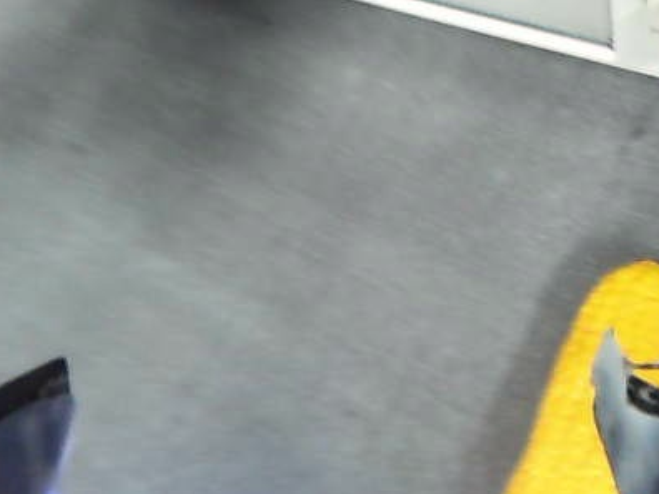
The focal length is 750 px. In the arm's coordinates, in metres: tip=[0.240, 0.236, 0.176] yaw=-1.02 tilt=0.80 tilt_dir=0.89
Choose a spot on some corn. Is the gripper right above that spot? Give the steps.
Corn: at (578, 471)
Spot straight below the gripper: (479, 462)
Error right in the image ~ 0.035 m
Error up in the image ~ -0.006 m
Image right, in the arm's axes = (cos(yaw), sin(yaw)) = (cos(-1.02), sin(-1.02)) = (0.523, -0.852)
Image up, in the arm's axes = (-sin(yaw), cos(yaw)) = (0.852, 0.523)
Move = error right * image right + error up * image up = 0.035 * (0.523, -0.852) + (-0.006) * (0.852, 0.523) = (0.013, -0.033) m
Goal = tip + move = (0.240, 0.236) + (0.013, -0.033) = (0.253, 0.203) m
Length of the move = sqrt(0.013**2 + (-0.033)**2) = 0.035 m
Lined up (within 0.02 m)? 0.035 >= 0.02, so no
